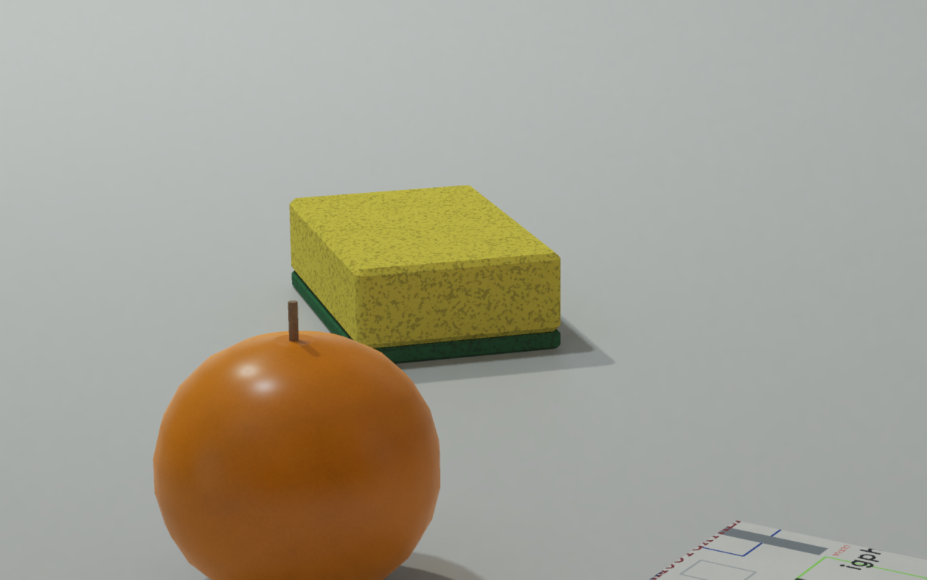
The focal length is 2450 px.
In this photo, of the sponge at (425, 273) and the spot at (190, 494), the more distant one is the sponge at (425, 273).
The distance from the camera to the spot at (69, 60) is 1.401 m.
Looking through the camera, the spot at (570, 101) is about 1.270 m away.
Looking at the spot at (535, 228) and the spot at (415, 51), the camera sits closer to the spot at (535, 228).
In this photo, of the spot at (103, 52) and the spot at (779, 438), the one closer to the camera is the spot at (779, 438).
